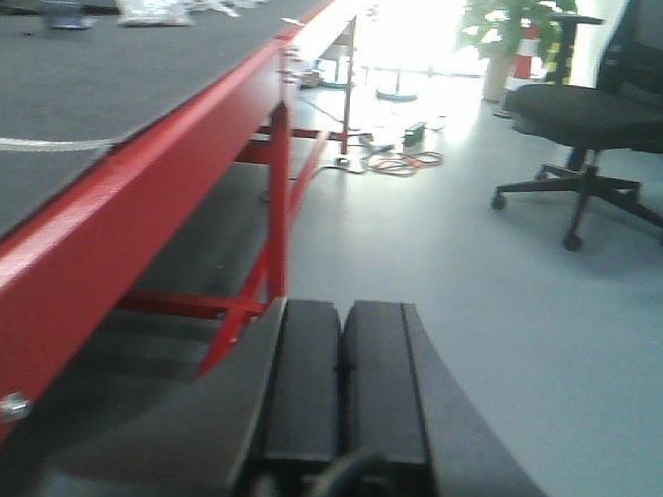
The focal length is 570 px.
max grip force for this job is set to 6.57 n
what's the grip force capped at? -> 6.57 n
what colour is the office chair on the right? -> black
Is it the spot at pixel (x=172, y=352) or the spot at pixel (x=312, y=206) that's farther from the camera? -> The spot at pixel (x=312, y=206)
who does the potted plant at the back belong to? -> can't tell from a photo
Depth to the conveyor seen at (x=114, y=93), please. Report lengths in mm. -> 647mm
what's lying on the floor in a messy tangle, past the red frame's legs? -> cables
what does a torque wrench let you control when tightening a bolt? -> how much torque you apply
